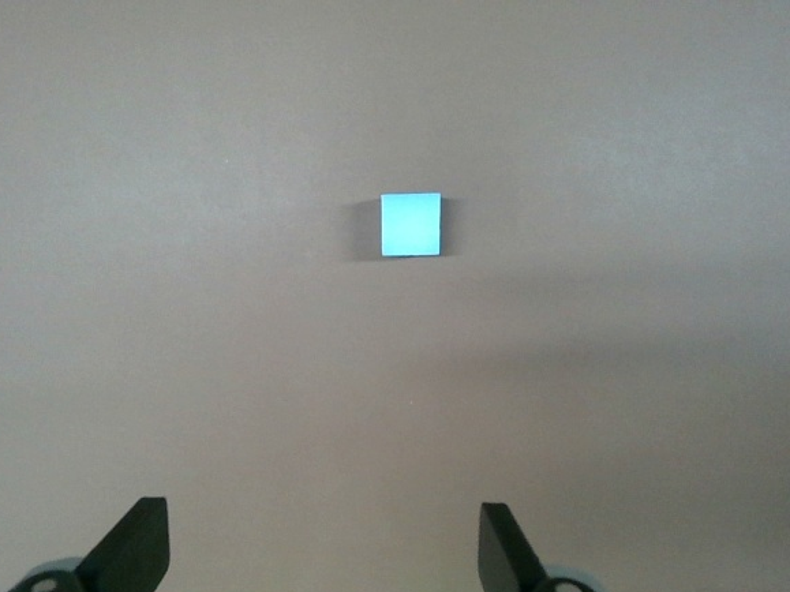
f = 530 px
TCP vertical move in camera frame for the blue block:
up
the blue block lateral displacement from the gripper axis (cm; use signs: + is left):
-6.2
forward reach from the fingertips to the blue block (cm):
38.0
